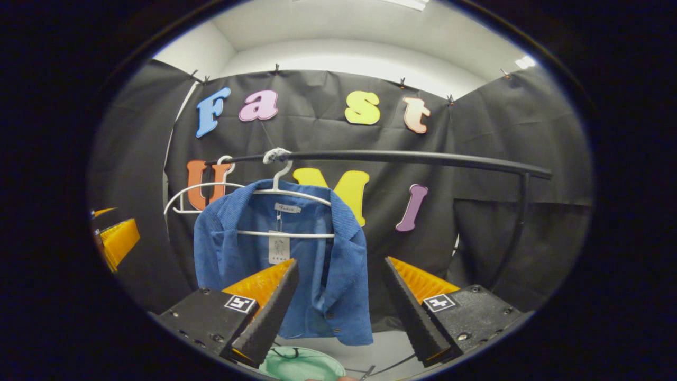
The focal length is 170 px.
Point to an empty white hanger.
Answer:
(200,186)

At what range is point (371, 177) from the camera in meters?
0.804

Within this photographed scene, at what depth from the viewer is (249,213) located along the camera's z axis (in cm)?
29.8

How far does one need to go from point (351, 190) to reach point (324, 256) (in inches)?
18.43

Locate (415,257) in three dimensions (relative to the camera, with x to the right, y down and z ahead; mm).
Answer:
(447, 417, 860)

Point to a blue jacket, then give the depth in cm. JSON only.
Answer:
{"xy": [328, 275], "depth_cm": 34.0}

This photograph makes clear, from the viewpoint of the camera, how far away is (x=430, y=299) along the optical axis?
68 millimetres

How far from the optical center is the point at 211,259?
242mm

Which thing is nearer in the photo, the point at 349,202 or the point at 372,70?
the point at 349,202

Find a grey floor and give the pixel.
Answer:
(386, 352)

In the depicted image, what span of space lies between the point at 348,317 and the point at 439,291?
364 mm

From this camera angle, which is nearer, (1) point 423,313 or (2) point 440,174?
(1) point 423,313

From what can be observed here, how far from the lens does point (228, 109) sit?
0.650m

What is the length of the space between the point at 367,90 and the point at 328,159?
2.995 feet

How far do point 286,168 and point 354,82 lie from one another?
928 mm

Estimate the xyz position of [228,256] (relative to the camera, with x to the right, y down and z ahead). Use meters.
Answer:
(-0.204, 0.129, 0.241)

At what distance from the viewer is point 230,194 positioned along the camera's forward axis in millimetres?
270

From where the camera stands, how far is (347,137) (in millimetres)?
803

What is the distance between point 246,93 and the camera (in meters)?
0.674

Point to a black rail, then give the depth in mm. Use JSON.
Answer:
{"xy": [401, 156], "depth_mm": 203}

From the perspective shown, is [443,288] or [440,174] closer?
[443,288]
